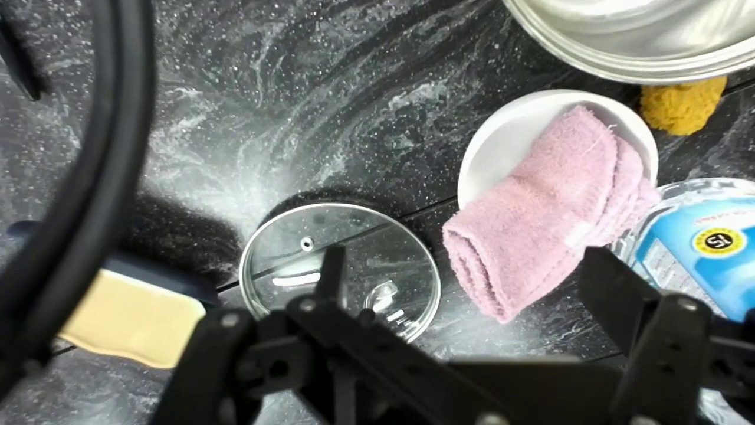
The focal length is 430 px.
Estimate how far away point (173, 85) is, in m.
0.294
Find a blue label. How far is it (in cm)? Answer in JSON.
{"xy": [707, 253], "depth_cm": 25.6}
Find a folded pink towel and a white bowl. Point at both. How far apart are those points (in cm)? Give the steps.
Folded pink towel: pixel (530, 218), depth ~ 28.0 cm
White bowl: pixel (496, 147), depth ~ 28.9 cm
Offset in the image plane ~ 5.1 cm
Depth offset = 28.9 - 28.0 = 0.9 cm
Straight-line distance = sqrt(offset in the image plane**2 + depth offset**2) = sqrt(5.1**2 + 0.9**2) = 5.2 cm
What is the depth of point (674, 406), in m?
0.073
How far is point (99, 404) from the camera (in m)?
0.482
